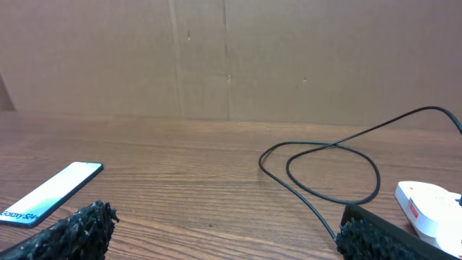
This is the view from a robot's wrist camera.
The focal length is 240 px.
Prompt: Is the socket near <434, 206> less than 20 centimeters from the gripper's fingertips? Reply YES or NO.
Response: NO

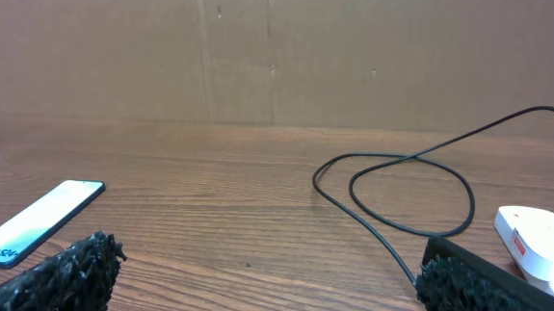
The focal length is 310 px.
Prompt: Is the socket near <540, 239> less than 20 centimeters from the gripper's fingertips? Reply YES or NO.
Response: NO

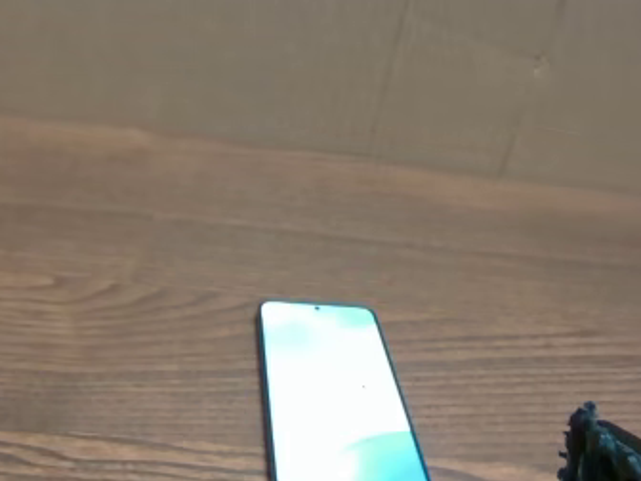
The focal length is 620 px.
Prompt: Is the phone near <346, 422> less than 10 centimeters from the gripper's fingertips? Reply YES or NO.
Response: NO

